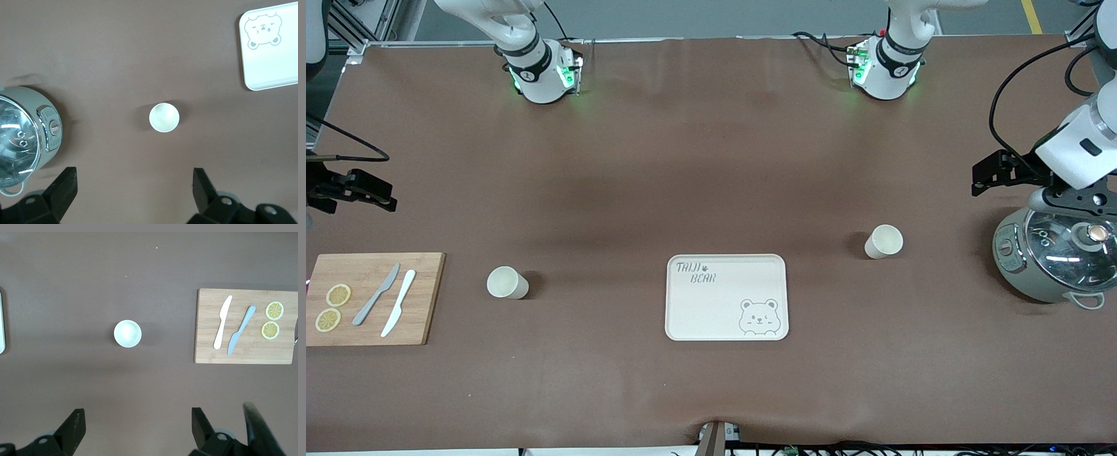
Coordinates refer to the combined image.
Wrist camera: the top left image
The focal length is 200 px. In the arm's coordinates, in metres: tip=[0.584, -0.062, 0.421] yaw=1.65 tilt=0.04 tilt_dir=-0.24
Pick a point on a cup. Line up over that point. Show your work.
Cup: pixel (164, 117)
Where the gripper would land: (146, 106)
Offset right in the image ≈ 0.050 m
Offset up in the image ≈ -0.021 m
Image right, in the arm's axes = (cos(yaw), sin(yaw)) = (cos(1.65), sin(1.65)) = (-0.079, 0.997)
Image up, in the arm's axes = (-sin(yaw), cos(yaw)) = (-0.997, -0.079)
Move = offset right × image right + offset up × image up = 0.050 × (-0.079, 0.997) + (-0.021) × (-0.997, -0.079) = (0.017, 0.052) m
Goal = tip + move = (0.584, -0.062) + (0.017, 0.052) = (0.601, -0.010) m
Distance to move = √(0.017² + 0.052²) = 0.055 m
Lined up to begin with (within 0.02 m)? 0.055 ≥ 0.02, so no
